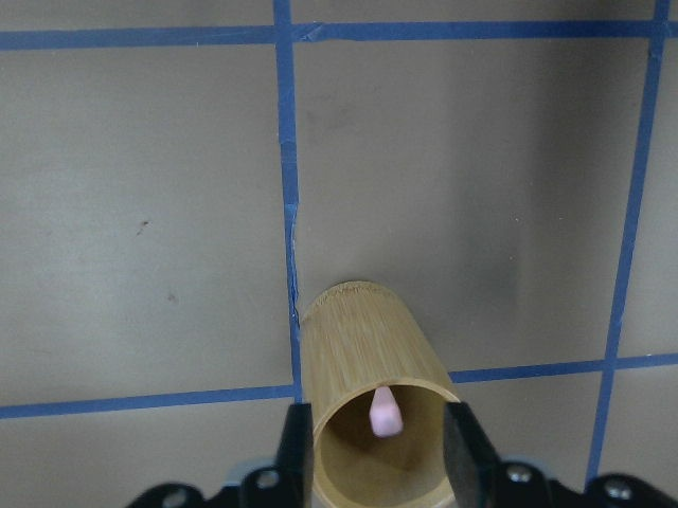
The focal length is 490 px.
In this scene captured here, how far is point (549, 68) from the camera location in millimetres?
308

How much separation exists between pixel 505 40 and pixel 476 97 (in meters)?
0.04

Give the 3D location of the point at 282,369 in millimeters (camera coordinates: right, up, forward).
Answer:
(-45, -85, 351)

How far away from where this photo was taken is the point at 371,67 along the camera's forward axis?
0.30m

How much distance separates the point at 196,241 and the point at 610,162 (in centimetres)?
28.1

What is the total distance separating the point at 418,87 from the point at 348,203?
0.278ft

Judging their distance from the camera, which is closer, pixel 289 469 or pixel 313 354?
pixel 289 469

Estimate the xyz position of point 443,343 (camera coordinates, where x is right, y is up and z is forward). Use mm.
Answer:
(72, -68, 358)

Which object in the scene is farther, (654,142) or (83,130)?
(654,142)

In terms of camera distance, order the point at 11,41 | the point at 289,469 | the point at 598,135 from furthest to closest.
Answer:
1. the point at 598,135
2. the point at 11,41
3. the point at 289,469

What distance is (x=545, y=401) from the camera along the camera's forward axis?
0.38m

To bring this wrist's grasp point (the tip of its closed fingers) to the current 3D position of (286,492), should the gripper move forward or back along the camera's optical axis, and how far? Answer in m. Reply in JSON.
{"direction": "back", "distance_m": 0.054}

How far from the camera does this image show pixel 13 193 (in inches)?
11.71

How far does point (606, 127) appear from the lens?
32.3cm

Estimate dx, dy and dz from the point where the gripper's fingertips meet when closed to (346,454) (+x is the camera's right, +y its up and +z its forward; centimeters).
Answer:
(-1.0, -5.4, 11.5)

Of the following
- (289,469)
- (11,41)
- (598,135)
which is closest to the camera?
(289,469)

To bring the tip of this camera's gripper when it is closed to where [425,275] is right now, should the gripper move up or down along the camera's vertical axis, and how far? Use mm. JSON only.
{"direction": "up", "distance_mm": 43}

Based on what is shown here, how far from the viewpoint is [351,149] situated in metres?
0.31

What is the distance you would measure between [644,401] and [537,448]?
0.09 m

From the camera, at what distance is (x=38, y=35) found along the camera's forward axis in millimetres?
274

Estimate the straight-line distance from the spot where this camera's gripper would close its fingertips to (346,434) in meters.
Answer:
0.14

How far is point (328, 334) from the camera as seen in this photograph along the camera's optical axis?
0.28m

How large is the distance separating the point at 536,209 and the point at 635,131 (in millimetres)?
81

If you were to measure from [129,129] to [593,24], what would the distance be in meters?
0.29

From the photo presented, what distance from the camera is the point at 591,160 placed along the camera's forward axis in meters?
0.33

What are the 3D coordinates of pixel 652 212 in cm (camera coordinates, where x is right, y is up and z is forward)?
(21.6, 2.7, 34.4)
